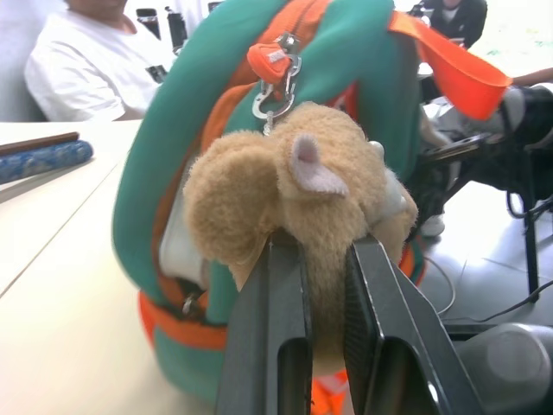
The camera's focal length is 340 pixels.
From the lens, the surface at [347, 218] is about 8.0 centimeters away.
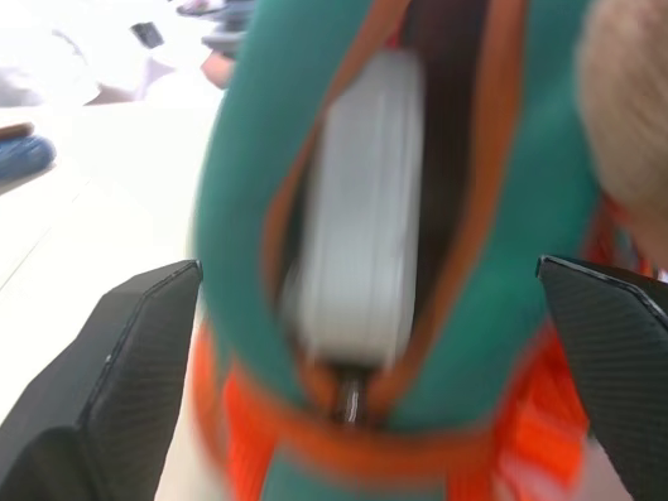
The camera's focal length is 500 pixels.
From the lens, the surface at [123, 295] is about 7.7 centimeters away.
